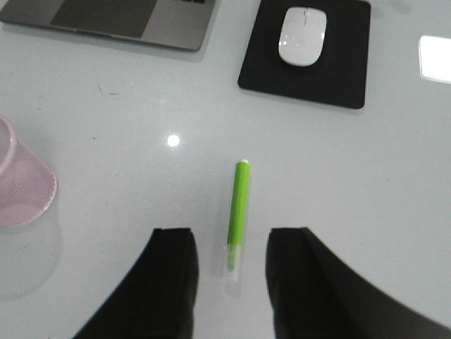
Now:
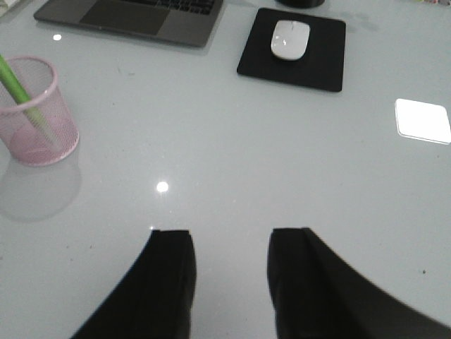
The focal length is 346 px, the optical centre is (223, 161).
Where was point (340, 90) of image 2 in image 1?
[361, 105]
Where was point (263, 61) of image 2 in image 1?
[270, 68]
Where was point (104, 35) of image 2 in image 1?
[80, 39]
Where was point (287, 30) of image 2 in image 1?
[298, 25]
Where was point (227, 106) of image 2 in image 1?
[227, 134]
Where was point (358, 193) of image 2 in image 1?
[380, 250]
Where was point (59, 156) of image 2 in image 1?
[34, 216]
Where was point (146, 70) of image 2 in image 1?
[131, 87]
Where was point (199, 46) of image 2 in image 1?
[192, 50]
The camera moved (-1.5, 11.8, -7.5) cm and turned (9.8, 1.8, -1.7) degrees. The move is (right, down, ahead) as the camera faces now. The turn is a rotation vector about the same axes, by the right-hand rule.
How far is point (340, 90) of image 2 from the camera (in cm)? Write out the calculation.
Same point in image 1: (361, 105)
Lens distortion: small
Without the rotation = (361, 105) rotated by (-9.8, -1.8, 1.7) degrees = (348, 169)
Parallax in y = 169 - 90 = 79 px
Pixels from centre = 169 - 161 = 8 px
Depth = (focal length * move down - pixels from centre * move ahead) / parallax = (346 * 11.8 - 8 * (-7.5)) / 79 = (4082.8 - (-60)) / 79 = 4142.8 / 79 = 52.4 cm
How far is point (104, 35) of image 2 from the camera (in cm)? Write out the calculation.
Same point in image 1: (80, 39)
Lens distortion: small
Without the rotation = (80, 39) rotated by (-9.8, -1.8, 1.7) degrees = (77, 97)
Parallax in y = 97 - 35 = 62 px
Pixels from centre = 97 - 161 = -64 px
Depth = (focal length * move down - pixels from centre * move ahead) / parallax = (346 * 11.8 - (-64) * (-7.5)) / 62 = (4082.8 - 480) / 62 = 3602.8 / 62 = 58.1 cm
